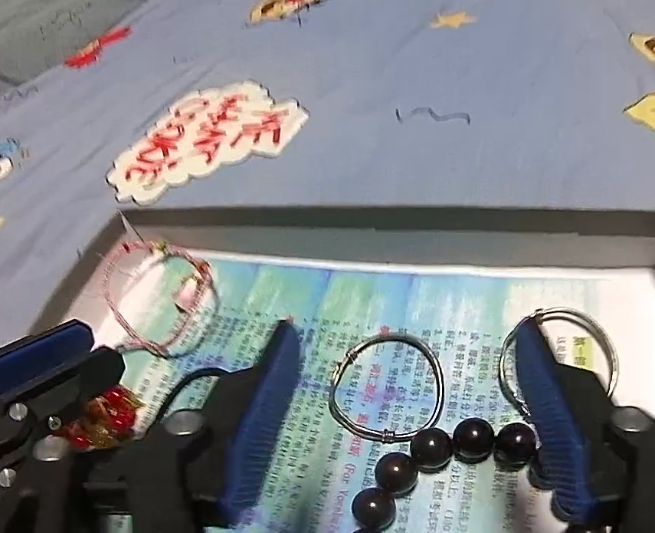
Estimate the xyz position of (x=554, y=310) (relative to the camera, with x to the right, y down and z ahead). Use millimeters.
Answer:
(91, 19, 176)

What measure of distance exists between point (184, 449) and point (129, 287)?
20.9cm

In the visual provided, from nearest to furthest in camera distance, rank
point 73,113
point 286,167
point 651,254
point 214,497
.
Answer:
point 214,497 → point 651,254 → point 286,167 → point 73,113

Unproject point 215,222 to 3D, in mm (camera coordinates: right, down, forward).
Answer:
(-59, -22, 242)

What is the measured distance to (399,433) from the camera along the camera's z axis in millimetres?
166

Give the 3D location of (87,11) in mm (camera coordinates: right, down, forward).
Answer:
(-445, -426, 668)

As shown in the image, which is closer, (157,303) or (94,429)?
(94,429)

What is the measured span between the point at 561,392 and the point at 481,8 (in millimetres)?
467

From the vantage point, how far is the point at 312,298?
0.726 feet

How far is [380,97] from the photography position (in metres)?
0.335

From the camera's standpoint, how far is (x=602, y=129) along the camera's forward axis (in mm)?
247

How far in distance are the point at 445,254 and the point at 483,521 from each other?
11.6cm

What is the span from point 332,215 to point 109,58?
1.692 ft

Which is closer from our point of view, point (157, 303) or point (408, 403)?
point (408, 403)

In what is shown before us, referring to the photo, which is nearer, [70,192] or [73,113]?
[70,192]

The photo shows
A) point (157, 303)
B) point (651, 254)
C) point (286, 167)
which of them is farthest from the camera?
point (286, 167)

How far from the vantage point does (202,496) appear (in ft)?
0.219

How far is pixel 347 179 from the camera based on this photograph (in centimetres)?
27.7

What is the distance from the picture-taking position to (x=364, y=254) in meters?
0.221

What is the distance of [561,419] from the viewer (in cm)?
7.7

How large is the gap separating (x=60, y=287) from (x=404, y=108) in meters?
0.252

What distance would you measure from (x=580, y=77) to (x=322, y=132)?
19.8cm

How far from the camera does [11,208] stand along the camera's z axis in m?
0.362
